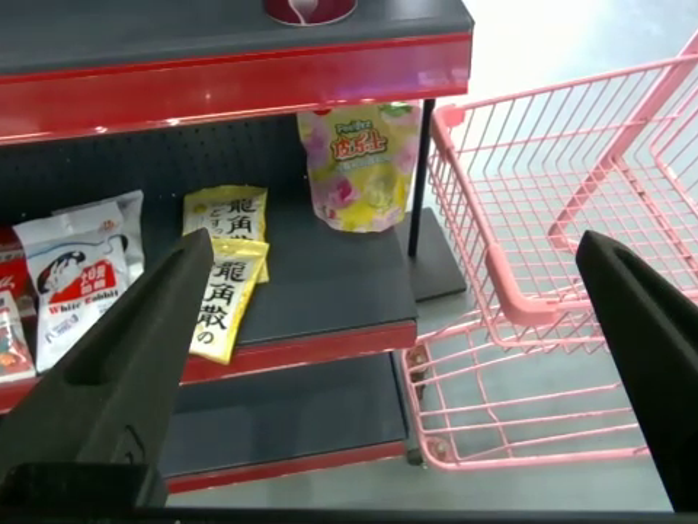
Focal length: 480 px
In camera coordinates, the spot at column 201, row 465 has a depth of 93.2 centimetres.
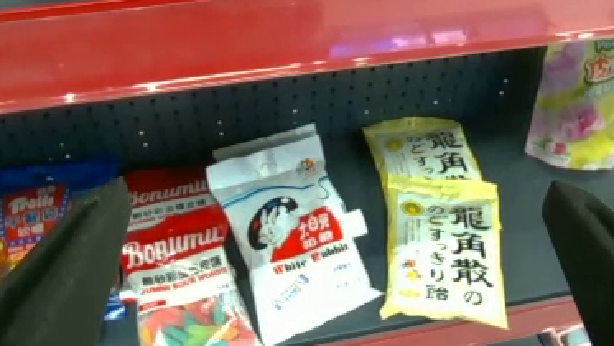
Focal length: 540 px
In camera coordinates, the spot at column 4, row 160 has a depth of 65.2 centimetres.
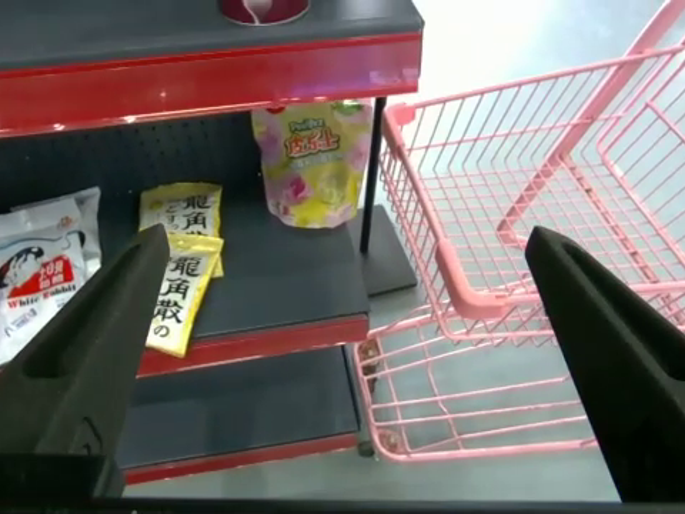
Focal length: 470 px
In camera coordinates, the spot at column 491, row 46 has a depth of 220.0 centimetres.
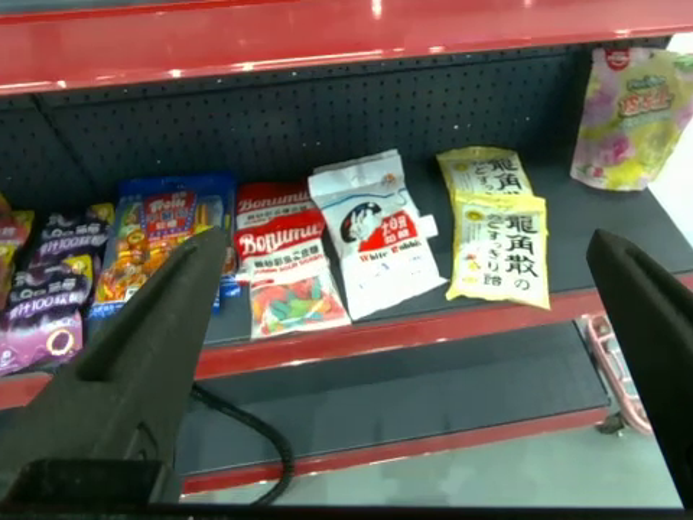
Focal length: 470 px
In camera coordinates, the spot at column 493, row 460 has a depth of 96.4 centimetres.
